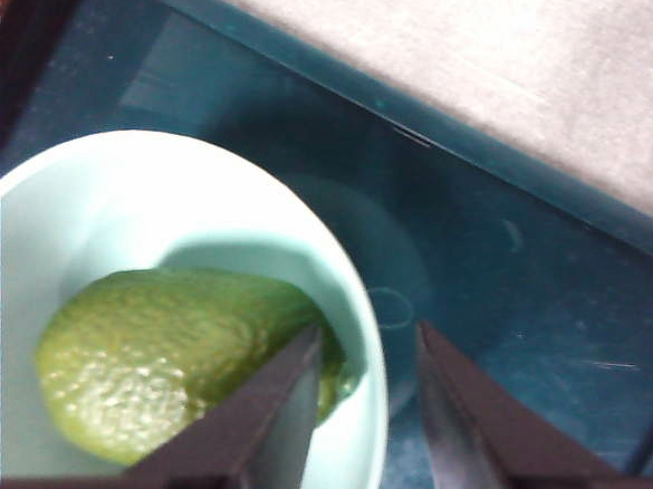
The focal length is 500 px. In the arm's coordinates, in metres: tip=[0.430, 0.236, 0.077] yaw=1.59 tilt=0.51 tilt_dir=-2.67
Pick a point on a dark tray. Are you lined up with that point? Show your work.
Dark tray: at (574, 296)
Spot straight below the gripper: (370, 340)
Offset right in the picture: about 0.053 m
Offset up in the picture: about 0.010 m
Picture right, in the arm's axes = (cos(yaw), sin(yaw)) = (cos(1.59), sin(1.59)) = (-0.019, 1.000)
Picture up, in the arm's axes = (-sin(yaw), cos(yaw)) = (-1.000, -0.019)
Move = offset right * picture right + offset up * picture up = 0.053 * (-0.019, 1.000) + 0.010 * (-1.000, -0.019) = (-0.011, 0.053) m
Target = tip + move = (0.430, 0.236) + (-0.011, 0.053) = (0.419, 0.289) m
Distance to move = sqrt((-0.011)^2 + 0.053^2) = 0.054 m
Lined up (within 0.02 m)? 0.054 >= 0.02, so no
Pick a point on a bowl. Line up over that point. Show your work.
Bowl: at (105, 203)
Spot straight below the gripper: (370, 340)
Offset right in the picture: about -0.069 m
Offset up in the picture: about 0.033 m
Picture right, in the arm's axes = (cos(yaw), sin(yaw)) = (cos(1.59), sin(1.59)) = (-0.019, 1.000)
Picture up, in the arm's axes = (-sin(yaw), cos(yaw)) = (-1.000, -0.019)
Move = offset right * picture right + offset up * picture up = -0.069 * (-0.019, 1.000) + 0.033 * (-1.000, -0.019) = (-0.032, -0.070) m
Target = tip + move = (0.430, 0.236) + (-0.032, -0.070) = (0.398, 0.166) m
Distance to move = sqrt((-0.032)^2 + (-0.070)^2) = 0.077 m
Lined up already (within 0.02 m)? 0.077 >= 0.02, so no
